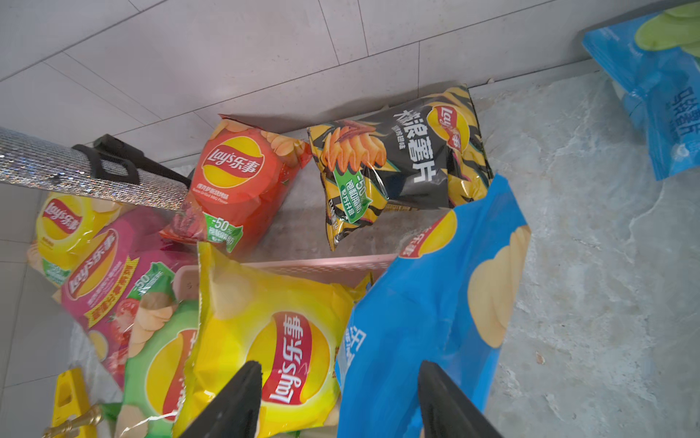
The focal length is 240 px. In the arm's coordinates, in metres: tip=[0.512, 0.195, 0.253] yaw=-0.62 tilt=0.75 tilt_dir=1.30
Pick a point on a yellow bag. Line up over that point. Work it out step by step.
Yellow bag: pixel (273, 320)
Where the gripper would land: (396, 319)
Offset right in the image ~ -0.088 m
Offset up in the image ~ 0.007 m
Image right, in the arm's axes = (cos(yaw), sin(yaw)) = (cos(-0.62), sin(-0.62)) = (0.814, -0.581)
Image up, in the arm's axes = (-sin(yaw), cos(yaw)) = (0.581, 0.814)
Move = offset right * image right + offset up * image up = -0.088 * (0.814, -0.581) + 0.007 * (0.581, 0.814) = (-0.068, 0.057) m
Target = tip + move = (0.512, 0.195) + (-0.068, 0.057) = (0.444, 0.252) m
Length of the move = sqrt((-0.068)**2 + 0.057**2) = 0.089 m
Lined up to begin with (within 0.02 m)? 0.089 >= 0.02, so no
